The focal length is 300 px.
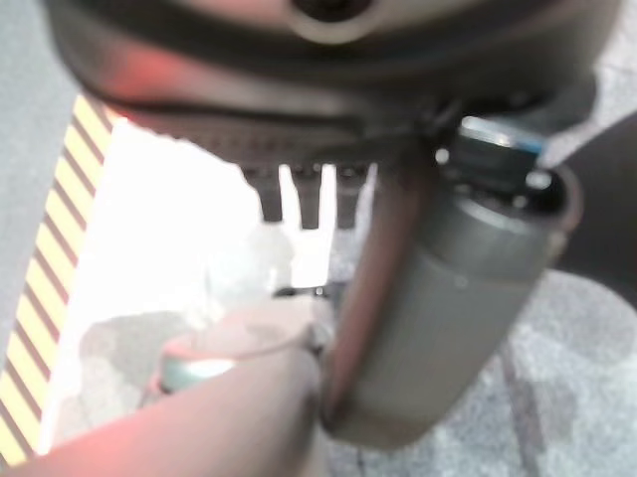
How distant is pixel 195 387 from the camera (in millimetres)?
104

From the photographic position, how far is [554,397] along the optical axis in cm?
50.6

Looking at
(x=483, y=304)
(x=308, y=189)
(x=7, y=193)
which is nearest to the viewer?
(x=483, y=304)

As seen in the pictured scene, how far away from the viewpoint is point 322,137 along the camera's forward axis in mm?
60

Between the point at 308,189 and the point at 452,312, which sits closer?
the point at 452,312

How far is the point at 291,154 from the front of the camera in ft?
0.233

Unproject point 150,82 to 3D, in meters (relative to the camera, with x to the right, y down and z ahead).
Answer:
(-0.030, -0.027, 0.049)

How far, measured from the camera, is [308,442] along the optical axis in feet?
0.335

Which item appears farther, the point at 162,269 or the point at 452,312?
the point at 162,269

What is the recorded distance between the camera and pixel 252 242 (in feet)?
1.693

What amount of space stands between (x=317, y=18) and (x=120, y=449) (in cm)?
9.4

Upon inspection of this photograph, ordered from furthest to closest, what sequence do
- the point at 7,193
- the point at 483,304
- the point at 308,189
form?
the point at 7,193 > the point at 308,189 > the point at 483,304

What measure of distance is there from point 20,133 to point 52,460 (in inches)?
27.56

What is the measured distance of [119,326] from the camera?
1.613 ft

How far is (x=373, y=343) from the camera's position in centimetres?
6.8

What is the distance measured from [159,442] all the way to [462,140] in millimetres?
93

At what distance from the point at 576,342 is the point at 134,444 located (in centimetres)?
66.2

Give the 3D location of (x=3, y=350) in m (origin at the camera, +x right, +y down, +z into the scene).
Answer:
(-0.537, 0.163, 0.480)

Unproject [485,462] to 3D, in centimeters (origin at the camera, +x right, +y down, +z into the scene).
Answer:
(24.3, 34.0, 48.2)

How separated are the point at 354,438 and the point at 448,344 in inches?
2.04

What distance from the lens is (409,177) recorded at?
60 mm

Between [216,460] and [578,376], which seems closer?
[216,460]
